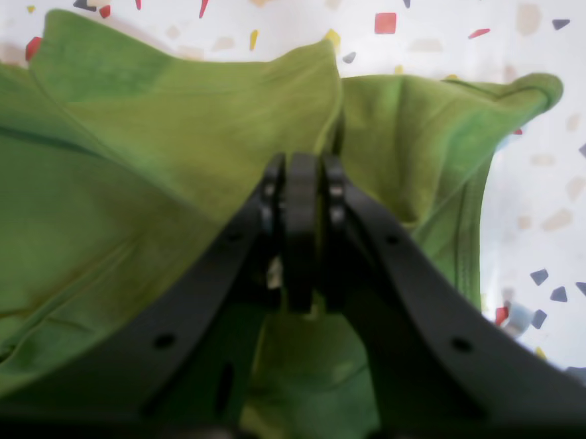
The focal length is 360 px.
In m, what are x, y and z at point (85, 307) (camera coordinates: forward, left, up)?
(0.162, 0.090, -0.038)

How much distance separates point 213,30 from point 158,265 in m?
0.109

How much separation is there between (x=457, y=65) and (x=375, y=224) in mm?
105

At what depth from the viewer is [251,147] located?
0.486ft

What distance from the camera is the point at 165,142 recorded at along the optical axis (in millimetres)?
151

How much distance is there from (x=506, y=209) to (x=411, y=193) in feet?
0.168

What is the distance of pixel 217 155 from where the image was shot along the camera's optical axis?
0.488 feet

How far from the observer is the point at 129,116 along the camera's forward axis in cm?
15.6

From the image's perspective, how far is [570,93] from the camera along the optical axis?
0.143m

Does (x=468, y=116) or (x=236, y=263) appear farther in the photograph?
(x=468, y=116)

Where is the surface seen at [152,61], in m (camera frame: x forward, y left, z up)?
(0.156, 0.059, 0.067)

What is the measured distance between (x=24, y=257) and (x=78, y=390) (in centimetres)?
14.8

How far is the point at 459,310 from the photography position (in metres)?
0.063

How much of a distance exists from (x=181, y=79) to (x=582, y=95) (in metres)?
0.167

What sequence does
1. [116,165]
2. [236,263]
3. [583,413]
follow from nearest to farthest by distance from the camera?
1. [583,413]
2. [236,263]
3. [116,165]

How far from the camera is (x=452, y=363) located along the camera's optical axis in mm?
53

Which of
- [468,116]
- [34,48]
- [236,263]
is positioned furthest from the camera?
[34,48]

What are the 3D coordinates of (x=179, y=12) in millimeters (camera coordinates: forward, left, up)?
(170, 52, 97)

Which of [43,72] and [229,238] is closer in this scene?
[229,238]

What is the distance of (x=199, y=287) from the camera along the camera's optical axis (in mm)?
71

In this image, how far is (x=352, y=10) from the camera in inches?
6.14

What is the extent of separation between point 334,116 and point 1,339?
0.581ft
